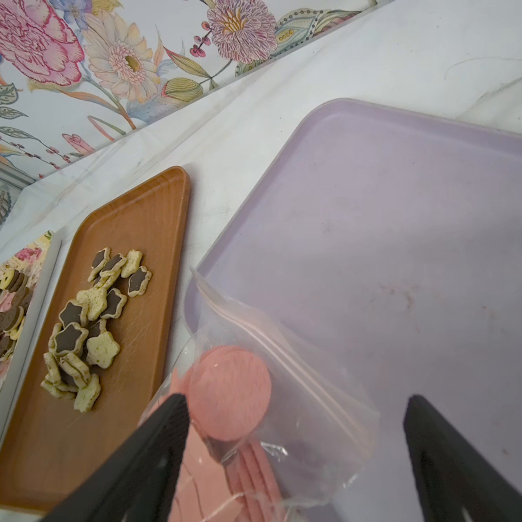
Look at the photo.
What direction, left or right, puts the gripper in line with the brown tray near 58,444?
Options: right | left
-> left
Give me the side offset to the lilac tray near 501,270, measured from the fingertips.
Options: left 105mm | right 105mm
-> right 105mm
By how much should the gripper move forward to bring its tips level with the lilac tray near 501,270?
Options: 69mm | 37mm | 235mm | 128mm
-> 69mm
